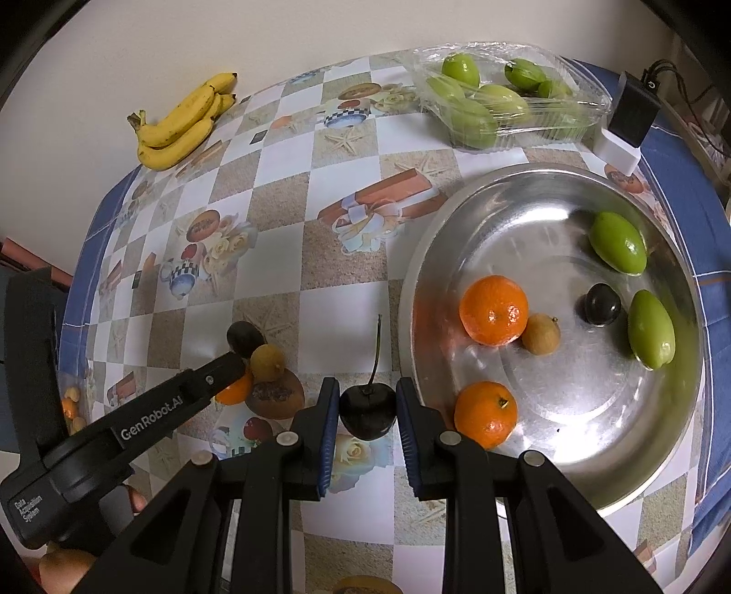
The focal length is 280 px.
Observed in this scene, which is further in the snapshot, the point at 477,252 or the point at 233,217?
the point at 233,217

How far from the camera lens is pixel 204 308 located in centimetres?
23.3

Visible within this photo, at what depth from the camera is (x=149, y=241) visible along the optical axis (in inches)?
11.63

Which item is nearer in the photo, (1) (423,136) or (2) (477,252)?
(2) (477,252)

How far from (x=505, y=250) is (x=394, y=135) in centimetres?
15.3

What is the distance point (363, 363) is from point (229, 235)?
0.185 metres

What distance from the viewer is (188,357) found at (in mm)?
224

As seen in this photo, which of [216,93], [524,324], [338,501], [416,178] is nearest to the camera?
[524,324]

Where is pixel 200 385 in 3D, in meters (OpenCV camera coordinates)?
(-0.070, 0.031, 0.103)

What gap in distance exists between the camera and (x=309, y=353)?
0.637 feet

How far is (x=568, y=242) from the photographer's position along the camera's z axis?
0.163 meters

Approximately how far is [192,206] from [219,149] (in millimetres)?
101

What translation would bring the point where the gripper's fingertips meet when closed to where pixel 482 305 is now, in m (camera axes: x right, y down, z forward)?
(0.062, -0.041, 0.011)

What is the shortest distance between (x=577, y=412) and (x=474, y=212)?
0.149 meters

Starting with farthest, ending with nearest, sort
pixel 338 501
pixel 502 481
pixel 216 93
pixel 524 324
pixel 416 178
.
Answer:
1. pixel 216 93
2. pixel 416 178
3. pixel 338 501
4. pixel 524 324
5. pixel 502 481

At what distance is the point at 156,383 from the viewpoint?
22.9 cm

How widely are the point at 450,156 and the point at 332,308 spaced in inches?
6.47

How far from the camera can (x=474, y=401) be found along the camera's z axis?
13.3cm

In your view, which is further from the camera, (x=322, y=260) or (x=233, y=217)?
(x=233, y=217)

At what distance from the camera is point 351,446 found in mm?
169

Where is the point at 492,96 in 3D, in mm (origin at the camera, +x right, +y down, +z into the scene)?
(113, -192, 172)

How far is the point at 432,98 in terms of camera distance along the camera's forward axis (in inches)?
7.30

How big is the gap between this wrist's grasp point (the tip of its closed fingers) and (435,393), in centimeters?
4.2

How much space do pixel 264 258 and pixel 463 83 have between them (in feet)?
0.830

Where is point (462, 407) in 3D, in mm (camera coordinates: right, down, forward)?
(52, 49, 136)

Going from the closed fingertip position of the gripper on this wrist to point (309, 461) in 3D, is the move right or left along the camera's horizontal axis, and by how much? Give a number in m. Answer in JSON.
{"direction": "left", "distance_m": 0.017}

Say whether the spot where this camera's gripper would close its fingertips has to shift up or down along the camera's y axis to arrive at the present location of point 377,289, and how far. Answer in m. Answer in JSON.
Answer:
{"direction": "up", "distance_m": 0.053}
